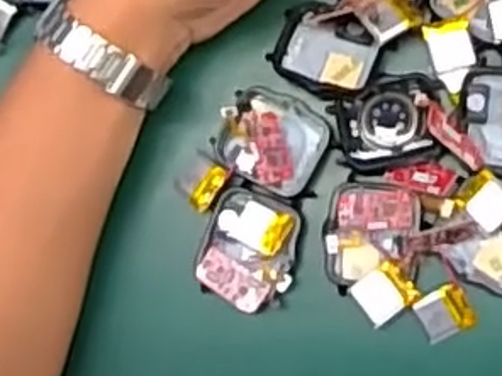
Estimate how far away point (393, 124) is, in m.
0.403
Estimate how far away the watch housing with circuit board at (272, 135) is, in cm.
41.6
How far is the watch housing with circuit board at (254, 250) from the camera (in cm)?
41.4
